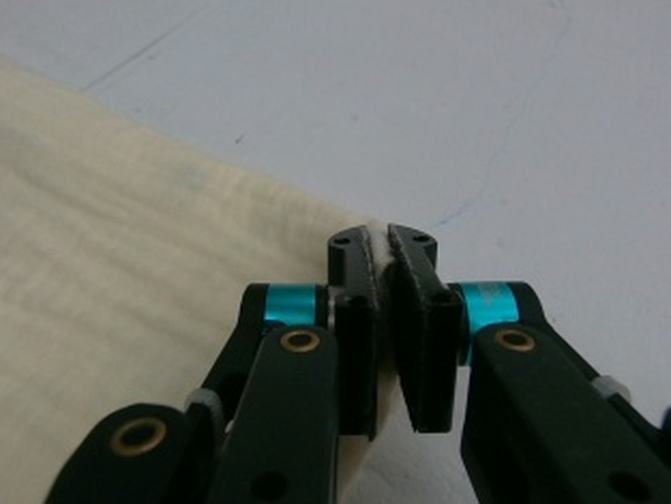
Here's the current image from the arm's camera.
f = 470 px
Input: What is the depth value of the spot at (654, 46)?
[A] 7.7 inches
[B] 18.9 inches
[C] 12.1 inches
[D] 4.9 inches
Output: A
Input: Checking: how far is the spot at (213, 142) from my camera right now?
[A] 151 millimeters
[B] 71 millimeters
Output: A
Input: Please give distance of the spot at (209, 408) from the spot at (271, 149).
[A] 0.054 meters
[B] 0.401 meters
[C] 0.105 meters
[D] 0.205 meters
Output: C
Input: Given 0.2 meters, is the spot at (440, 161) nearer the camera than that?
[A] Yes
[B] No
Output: A
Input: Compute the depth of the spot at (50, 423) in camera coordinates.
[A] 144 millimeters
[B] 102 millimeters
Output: B
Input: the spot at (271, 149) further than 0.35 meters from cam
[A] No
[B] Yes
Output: A
